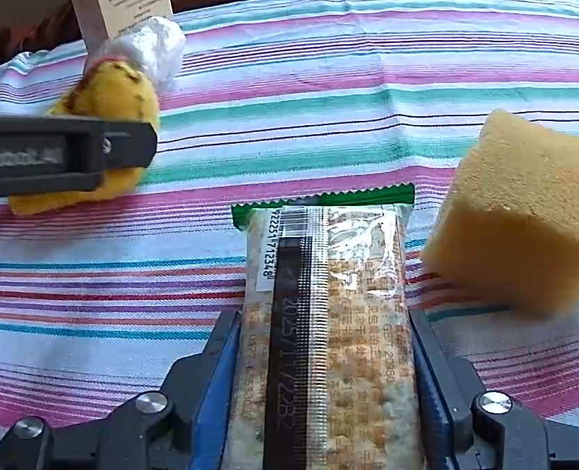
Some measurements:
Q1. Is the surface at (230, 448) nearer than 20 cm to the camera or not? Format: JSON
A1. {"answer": true}

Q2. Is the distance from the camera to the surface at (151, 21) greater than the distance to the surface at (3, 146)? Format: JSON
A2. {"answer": true}

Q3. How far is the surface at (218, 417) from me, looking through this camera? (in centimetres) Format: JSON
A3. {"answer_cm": 8.7}

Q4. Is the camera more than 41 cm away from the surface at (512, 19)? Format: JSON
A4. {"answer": false}

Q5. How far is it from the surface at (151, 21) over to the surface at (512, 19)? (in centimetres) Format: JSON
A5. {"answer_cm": 26.3}

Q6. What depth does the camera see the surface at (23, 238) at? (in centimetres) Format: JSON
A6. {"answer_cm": 17.0}

